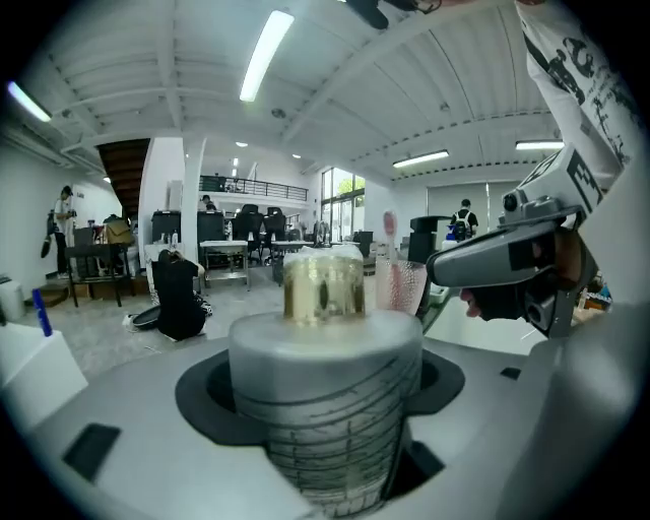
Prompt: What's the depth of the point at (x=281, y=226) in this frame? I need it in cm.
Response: 309.4 cm.

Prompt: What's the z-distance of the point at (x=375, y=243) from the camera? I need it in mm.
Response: 5010 mm.

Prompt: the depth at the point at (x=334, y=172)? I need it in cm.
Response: 709.7 cm.

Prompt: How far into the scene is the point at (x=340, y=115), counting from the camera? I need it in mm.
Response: 2068 mm.

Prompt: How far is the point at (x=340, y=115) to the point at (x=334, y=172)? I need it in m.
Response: 5.356 m.

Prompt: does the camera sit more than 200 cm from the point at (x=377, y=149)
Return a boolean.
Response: True

